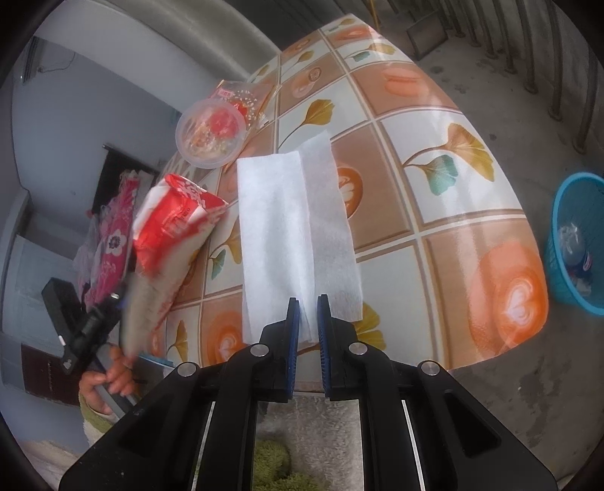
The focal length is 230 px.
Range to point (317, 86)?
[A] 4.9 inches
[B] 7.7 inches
[B]
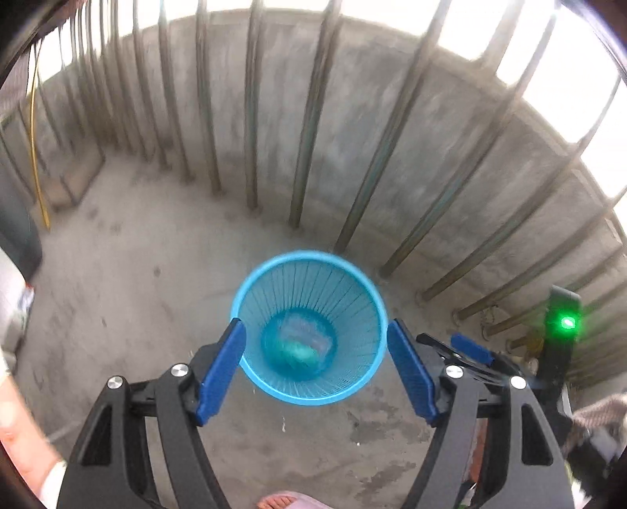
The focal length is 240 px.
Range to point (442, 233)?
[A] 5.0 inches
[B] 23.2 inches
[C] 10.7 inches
[B]
